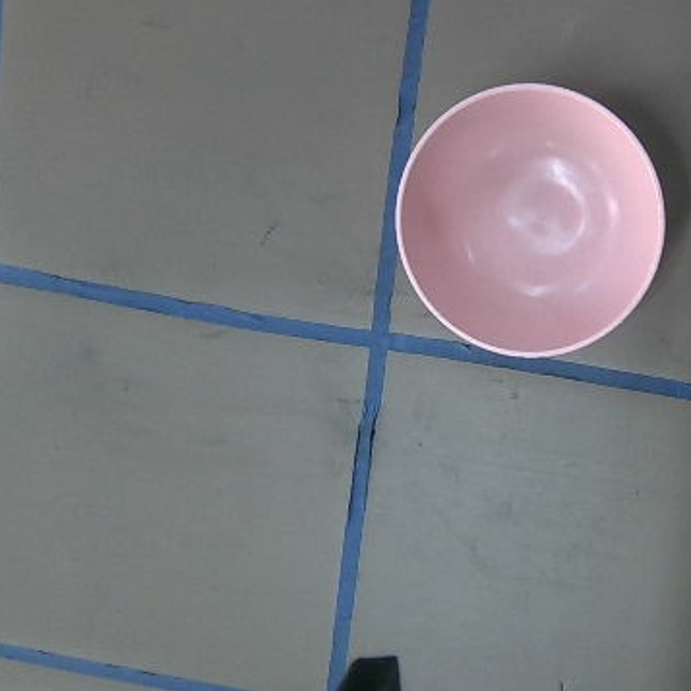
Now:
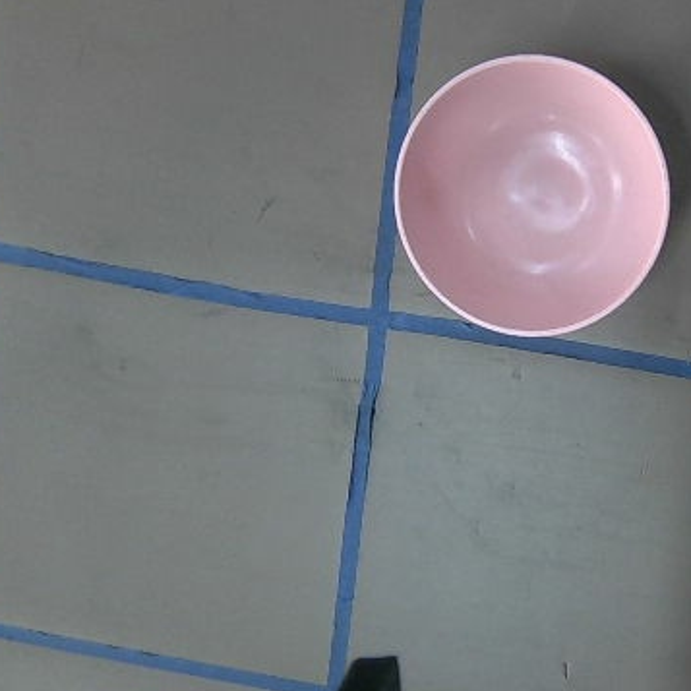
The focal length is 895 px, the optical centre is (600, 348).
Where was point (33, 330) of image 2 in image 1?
[39, 350]
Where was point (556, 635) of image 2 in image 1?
[553, 654]
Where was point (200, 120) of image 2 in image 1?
[206, 146]
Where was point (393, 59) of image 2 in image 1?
[396, 86]
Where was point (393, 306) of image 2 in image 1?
[394, 328]
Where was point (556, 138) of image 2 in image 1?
[554, 164]
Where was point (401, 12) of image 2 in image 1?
[404, 42]
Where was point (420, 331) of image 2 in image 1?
[420, 353]
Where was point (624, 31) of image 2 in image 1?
[620, 61]
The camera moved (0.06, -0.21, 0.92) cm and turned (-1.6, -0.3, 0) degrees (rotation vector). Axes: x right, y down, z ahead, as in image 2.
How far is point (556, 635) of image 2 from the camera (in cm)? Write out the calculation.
Same point in image 1: (553, 654)
Lens distortion: small
With the camera's turn undone = (553, 654) rotated by (1.6, 0.3, 0) degrees = (558, 626)
Parallax in y = 626 − 635 = -9 px, too small to triangulate
Estimated depth ≈ 53.1 cm
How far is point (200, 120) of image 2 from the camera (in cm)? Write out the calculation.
Same point in image 1: (206, 146)
Lens distortion: small
With the camera's turn undone = (206, 146) rotated by (1.6, 0.3, 0) degrees = (209, 120)
Parallax in x = 209 − 200 = 9 px, too small to triangulate
Estimated depth ≈ 48.8 cm
